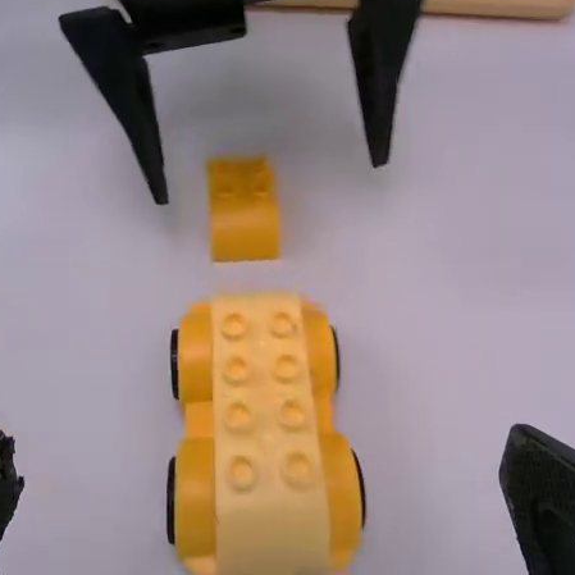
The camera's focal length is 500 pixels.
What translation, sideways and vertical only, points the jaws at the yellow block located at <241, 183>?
0.8 centimeters to the left; 0.8 centimeters up

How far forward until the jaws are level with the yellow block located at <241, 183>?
16.0 centimeters

